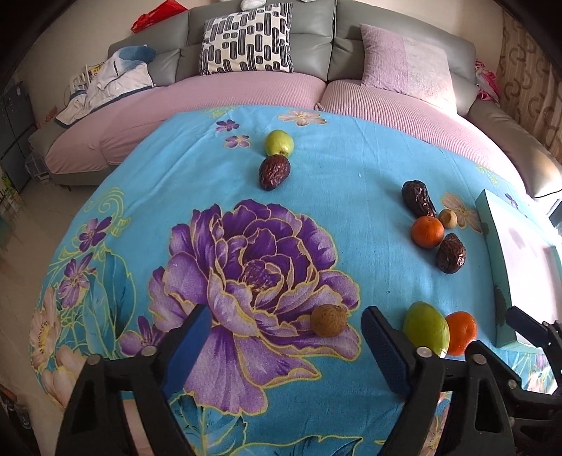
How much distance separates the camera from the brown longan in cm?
around 13.5 centimeters
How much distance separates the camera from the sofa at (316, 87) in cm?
around 61.2 centimeters
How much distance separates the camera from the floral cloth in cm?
around 23.1 centimeters
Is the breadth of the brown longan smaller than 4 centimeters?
yes
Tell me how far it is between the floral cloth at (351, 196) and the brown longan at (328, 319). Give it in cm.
around 15.0 centimeters
